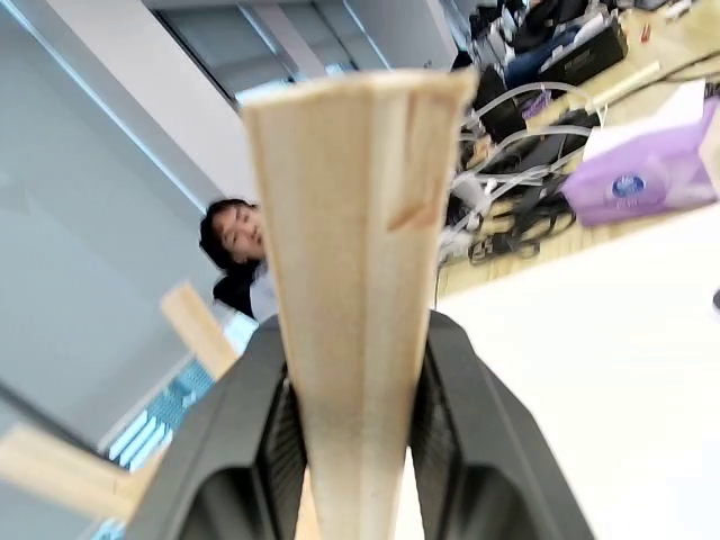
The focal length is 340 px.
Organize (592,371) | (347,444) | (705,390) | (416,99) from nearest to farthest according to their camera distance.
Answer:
(416,99) < (347,444) < (705,390) < (592,371)

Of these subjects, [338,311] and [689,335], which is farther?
[689,335]

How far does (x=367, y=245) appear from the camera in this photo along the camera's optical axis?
0.053m

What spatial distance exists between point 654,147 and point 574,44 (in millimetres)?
856

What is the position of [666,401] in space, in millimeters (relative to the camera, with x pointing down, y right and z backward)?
(70, 189, -209)

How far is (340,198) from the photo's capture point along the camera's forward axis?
0.050 m

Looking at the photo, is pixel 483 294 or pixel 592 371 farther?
pixel 483 294

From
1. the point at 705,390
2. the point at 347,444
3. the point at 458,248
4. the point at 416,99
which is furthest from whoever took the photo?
the point at 458,248

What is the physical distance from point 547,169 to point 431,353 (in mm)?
614

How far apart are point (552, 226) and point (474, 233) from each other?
0.137 meters

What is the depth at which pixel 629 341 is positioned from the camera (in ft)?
0.837

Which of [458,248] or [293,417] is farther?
[458,248]

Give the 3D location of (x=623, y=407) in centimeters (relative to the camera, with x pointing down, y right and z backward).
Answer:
(7.8, 17.2, -22.3)

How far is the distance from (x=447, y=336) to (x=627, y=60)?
1088 millimetres

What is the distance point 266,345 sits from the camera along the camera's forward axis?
0.229 feet

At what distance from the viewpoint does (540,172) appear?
22.00 inches

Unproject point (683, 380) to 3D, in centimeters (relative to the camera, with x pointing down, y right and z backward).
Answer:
(5.8, 20.2, -21.1)

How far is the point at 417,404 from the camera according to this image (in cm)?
6.9

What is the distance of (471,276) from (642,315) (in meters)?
0.235

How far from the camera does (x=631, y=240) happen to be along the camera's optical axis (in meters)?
0.333

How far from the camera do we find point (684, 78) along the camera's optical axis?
1.753ft

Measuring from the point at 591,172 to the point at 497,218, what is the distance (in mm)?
185

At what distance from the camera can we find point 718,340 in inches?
8.46
